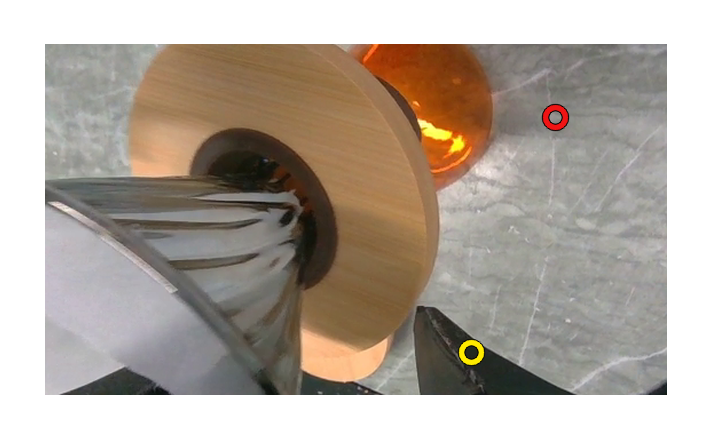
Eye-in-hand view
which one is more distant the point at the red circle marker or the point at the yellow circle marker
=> The point at the red circle marker is further.
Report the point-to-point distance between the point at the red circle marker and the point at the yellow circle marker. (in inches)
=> It comes to 7.2 in.
